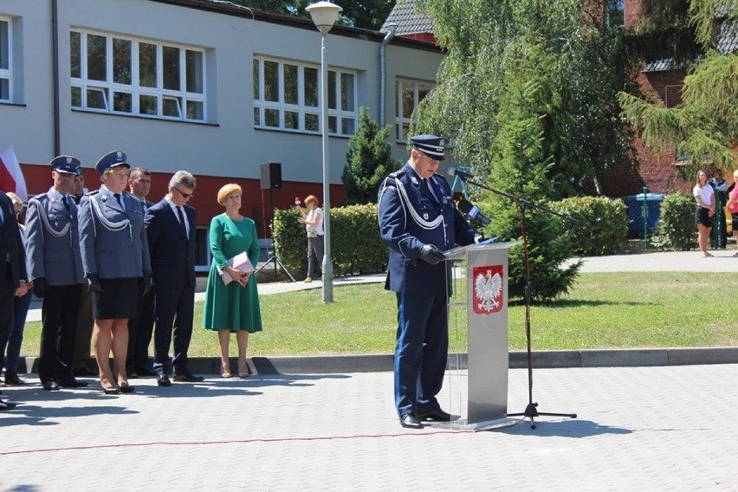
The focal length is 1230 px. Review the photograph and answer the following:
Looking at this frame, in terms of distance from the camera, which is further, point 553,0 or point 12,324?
point 553,0

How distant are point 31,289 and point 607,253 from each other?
64.4 ft

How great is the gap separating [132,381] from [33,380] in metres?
0.99

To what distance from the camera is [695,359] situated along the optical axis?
1243cm

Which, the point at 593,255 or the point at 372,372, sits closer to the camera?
the point at 372,372

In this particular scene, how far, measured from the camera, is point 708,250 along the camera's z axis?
27625 mm

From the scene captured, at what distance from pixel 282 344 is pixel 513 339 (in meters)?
2.51

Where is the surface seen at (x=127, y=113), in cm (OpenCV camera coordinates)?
(-554, -305, 2831)

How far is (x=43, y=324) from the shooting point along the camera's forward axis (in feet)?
37.2

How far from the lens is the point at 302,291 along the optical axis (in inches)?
863

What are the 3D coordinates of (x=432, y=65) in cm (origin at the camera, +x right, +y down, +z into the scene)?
(194, -549, 3747)

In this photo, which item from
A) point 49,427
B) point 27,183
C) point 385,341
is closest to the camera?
point 49,427

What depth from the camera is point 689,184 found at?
33.6m

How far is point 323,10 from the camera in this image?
737 inches

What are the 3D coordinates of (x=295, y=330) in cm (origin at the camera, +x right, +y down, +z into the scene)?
(-89, 102, 1495)

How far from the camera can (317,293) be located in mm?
21312

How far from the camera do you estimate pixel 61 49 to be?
2661cm

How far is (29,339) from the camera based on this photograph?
48.7 ft

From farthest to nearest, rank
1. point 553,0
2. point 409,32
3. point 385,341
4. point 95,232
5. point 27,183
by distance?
point 409,32, point 553,0, point 27,183, point 385,341, point 95,232

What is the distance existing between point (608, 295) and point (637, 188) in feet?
75.1

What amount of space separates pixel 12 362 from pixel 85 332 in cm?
82

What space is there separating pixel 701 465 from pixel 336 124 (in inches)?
1084

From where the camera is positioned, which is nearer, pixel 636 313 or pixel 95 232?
pixel 95 232
